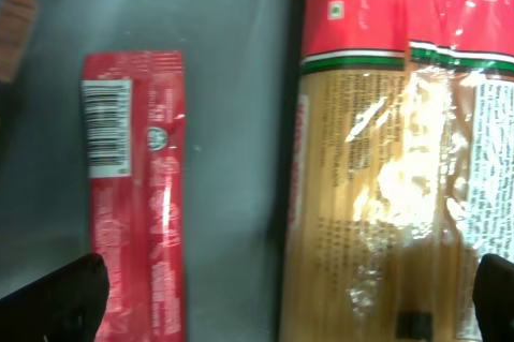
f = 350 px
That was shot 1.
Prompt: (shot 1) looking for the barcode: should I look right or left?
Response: left

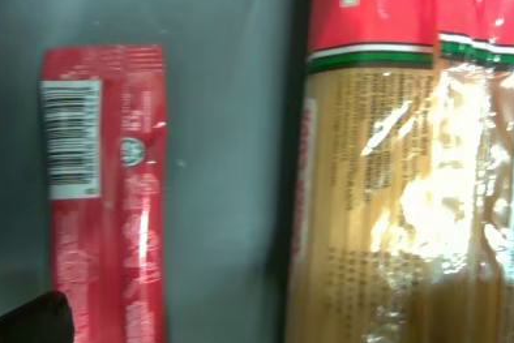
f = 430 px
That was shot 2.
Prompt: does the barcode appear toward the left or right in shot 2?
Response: left

